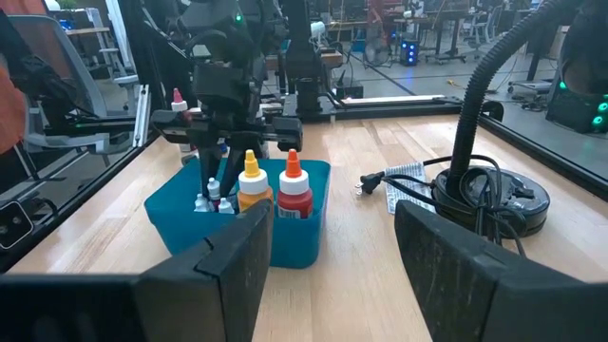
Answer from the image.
Prompt: For point 492,24 and point 2,110, which is farther from the camera? Reply in plain English.
Response: Between point 2,110 and point 492,24, the one that lies farther from the camera is point 492,24.

Prompt: Next: depth of point 552,106 minus depth of point 143,180. (in inches) Reply in plain English.
Response: How much farther point 552,106 is than point 143,180 from the camera: 100.0 inches.

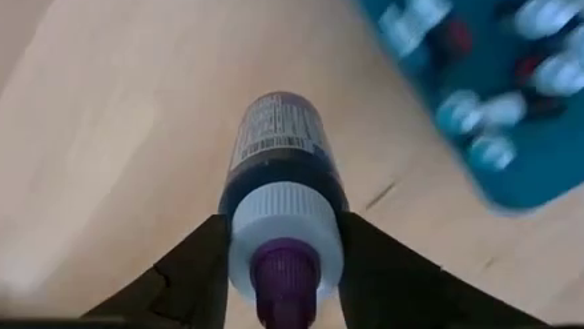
Prompt: Next: depth of point 69,155 minus depth of point 570,129. (in inches) Reply in plain English.
Response: How much farther point 69,155 is than point 570,129 from the camera: 1.9 inches.

